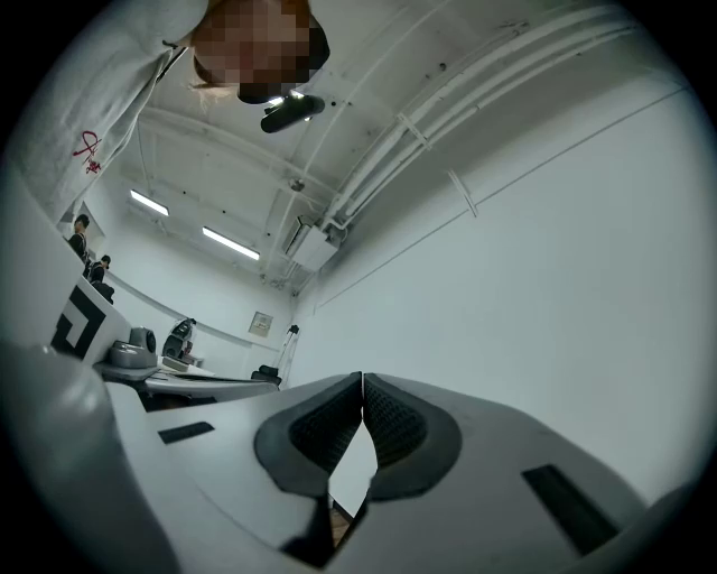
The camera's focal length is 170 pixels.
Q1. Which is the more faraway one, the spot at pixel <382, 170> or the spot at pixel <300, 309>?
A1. the spot at pixel <300, 309>

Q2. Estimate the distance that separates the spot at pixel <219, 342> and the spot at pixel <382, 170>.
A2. about 4.28 m

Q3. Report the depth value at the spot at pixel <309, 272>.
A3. about 3.58 m

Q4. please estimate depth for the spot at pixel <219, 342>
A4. about 2.91 m

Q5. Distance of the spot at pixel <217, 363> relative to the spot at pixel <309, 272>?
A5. about 2.85 m

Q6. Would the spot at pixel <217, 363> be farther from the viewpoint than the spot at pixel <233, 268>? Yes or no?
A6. no

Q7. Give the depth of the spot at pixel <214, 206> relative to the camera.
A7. about 2.42 m

